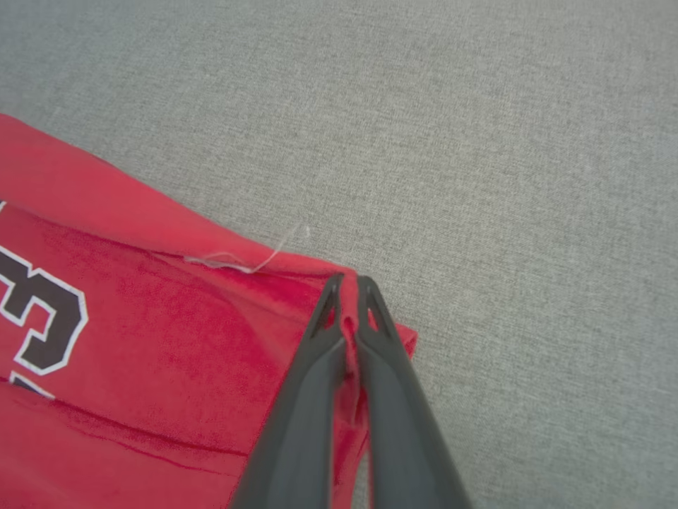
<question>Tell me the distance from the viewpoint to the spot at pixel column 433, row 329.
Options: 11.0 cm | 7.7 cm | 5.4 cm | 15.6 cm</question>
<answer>15.6 cm</answer>
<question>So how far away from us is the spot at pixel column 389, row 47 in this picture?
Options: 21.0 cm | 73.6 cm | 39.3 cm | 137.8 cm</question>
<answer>21.0 cm</answer>
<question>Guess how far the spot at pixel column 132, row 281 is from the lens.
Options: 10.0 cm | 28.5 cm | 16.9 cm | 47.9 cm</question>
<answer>16.9 cm</answer>
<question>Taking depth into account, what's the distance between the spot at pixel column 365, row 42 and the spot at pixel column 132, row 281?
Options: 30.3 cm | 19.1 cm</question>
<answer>19.1 cm</answer>
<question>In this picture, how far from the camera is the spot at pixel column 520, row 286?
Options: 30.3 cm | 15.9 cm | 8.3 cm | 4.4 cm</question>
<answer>15.9 cm</answer>
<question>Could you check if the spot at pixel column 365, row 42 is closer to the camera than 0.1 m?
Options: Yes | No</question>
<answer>No</answer>
